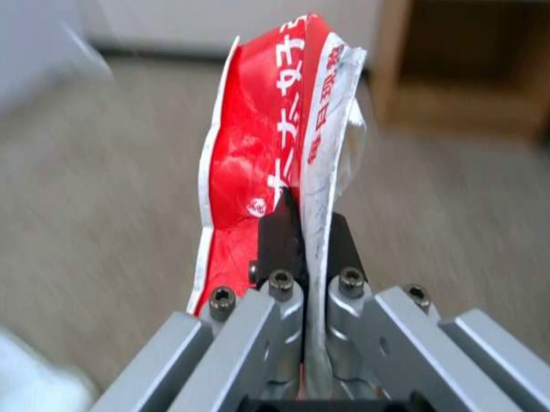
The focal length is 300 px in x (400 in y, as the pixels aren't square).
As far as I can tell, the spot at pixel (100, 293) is 47 cm from the camera.
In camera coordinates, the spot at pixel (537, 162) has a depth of 74 cm.
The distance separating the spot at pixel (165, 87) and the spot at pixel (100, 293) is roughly 68 cm.
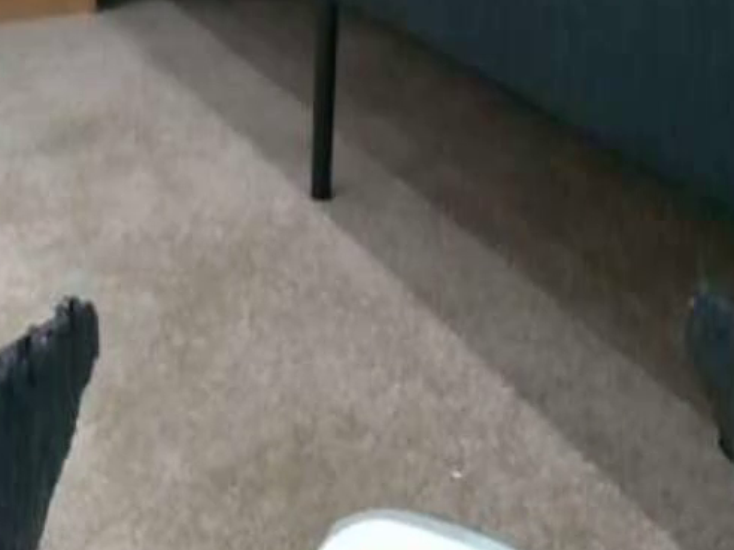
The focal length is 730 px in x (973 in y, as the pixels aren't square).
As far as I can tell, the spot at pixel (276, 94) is 112 cm from the camera.
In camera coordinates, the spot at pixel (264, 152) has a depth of 96 cm.
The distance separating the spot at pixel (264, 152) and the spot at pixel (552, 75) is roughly 50 cm.
